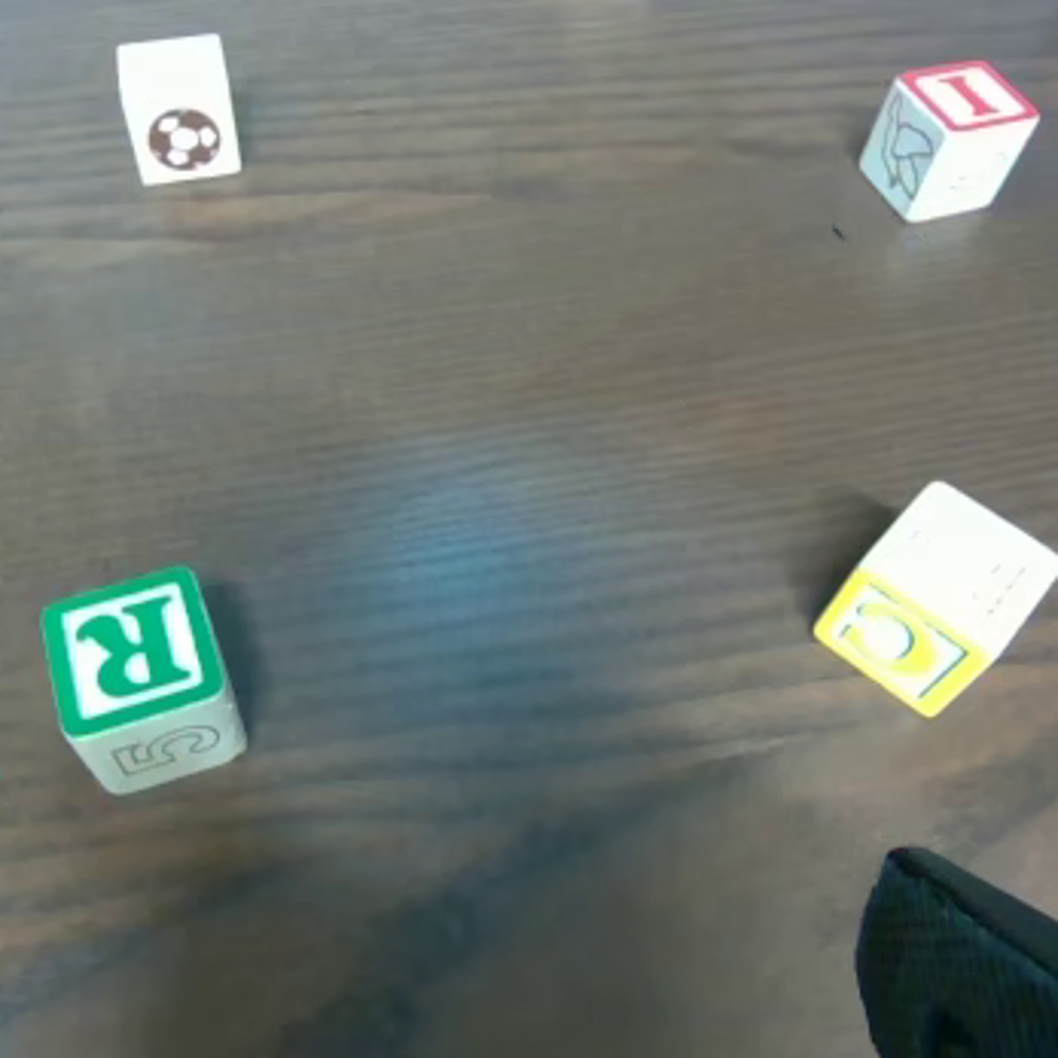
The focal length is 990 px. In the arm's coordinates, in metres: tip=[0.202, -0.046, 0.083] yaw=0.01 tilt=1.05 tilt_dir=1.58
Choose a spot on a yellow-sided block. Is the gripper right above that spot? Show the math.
Yellow-sided block: pixel (891, 638)
Going straight down, the gripper lands at: (395, 1045)
Gap right in the picture ≈ 0.100 m
Gap up in the picture ≈ 0.073 m
Picture right, in the arm's axes = (cos(yaw), sin(yaw)) = (cos(0.01), sin(0.01)) = (1.000, 0.010)
Picture up, in the arm's axes = (-sin(yaw), cos(yaw)) = (-0.010, 1.000)
Move = gap right × picture right + gap up × picture up = 0.100 × (1.000, 0.010) + 0.073 × (-0.010, 1.000) = (0.099, 0.074) m
Target = tip + move = (0.202, -0.046) + (0.099, 0.074) = (0.301, 0.028) m
Length of the move = √(0.099² + 0.074²) = 0.124 m
Lined up (within 0.02 m)? 0.124 ≥ 0.02, so no
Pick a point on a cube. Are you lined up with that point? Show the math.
Cube: pixel (958, 120)
Going straight down, the gripper lands at: (395, 1045)
Gap right in the picture ≈ 0.153 m
Gap up in the picture ≈ 0.225 m
Picture right, in the arm's axes = (cos(yaw), sin(yaw)) = (cos(0.01), sin(0.01)) = (1.000, 0.010)
Picture up, in the arm's axes = (-sin(yaw), cos(yaw)) = (-0.010, 1.000)
Move = gap right × picture right + gap up × picture up = 0.153 × (1.000, 0.010) + 0.225 × (-0.010, 1.000) = (0.151, 0.227) m
Target = tip + move = (0.202, -0.046) + (0.151, 0.227) = (0.353, 0.181) m
Length of the move = √(0.151² + 0.227²) = 0.273 m
Lined up (within 0.02 m)? 0.273 ≥ 0.02, so no
